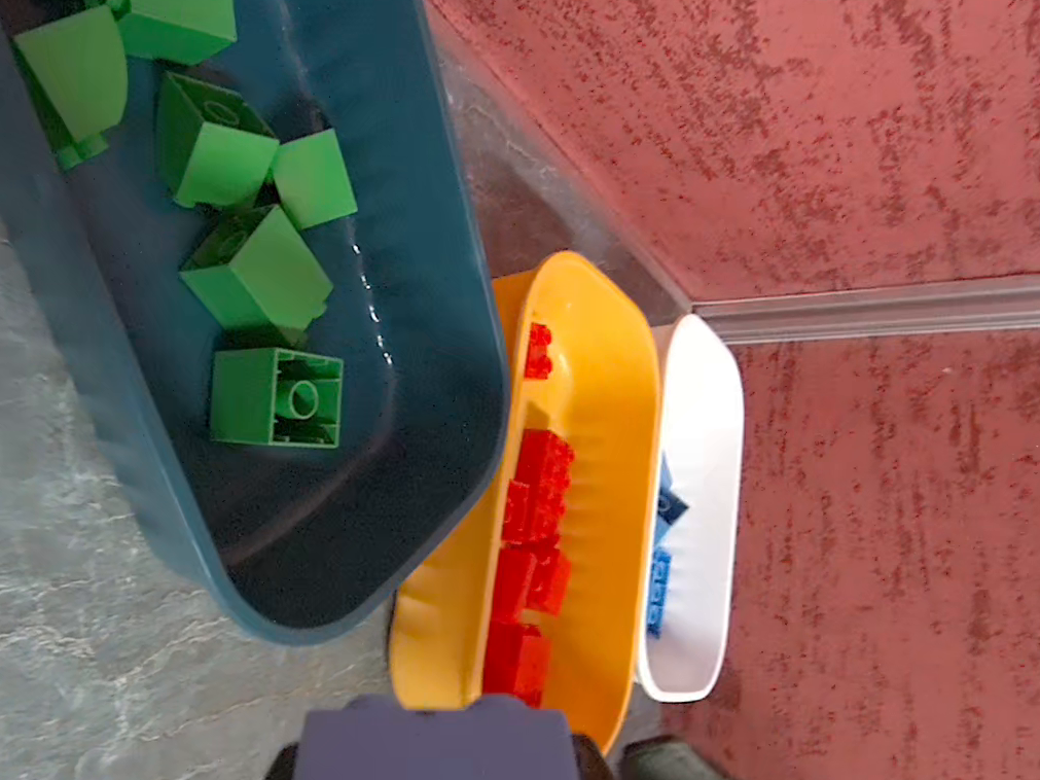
1. Considering only the vertical axis of the image, is the green lego near (279,390) down or up from the green brick near (313,184)? Answer in JSON.
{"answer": "down"}
2. Is the 3 cm opening of the gripper wide enough for the green lego near (279,390)? Answer in JSON.
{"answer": false}
3. Should the green brick near (313,184) be moved right or left so that it lands in the horizontal middle of the photo? Answer in JSON.
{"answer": "right"}
